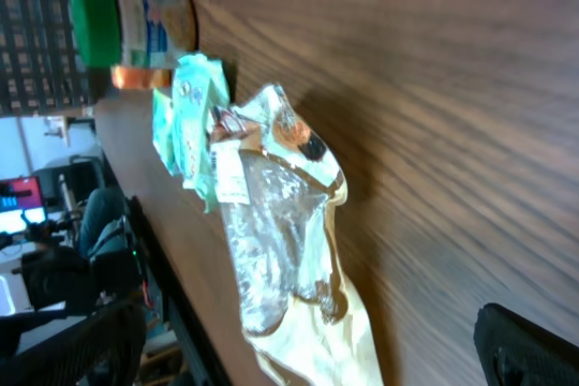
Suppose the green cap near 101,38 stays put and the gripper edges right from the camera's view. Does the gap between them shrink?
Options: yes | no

no

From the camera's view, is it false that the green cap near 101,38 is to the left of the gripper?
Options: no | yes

no

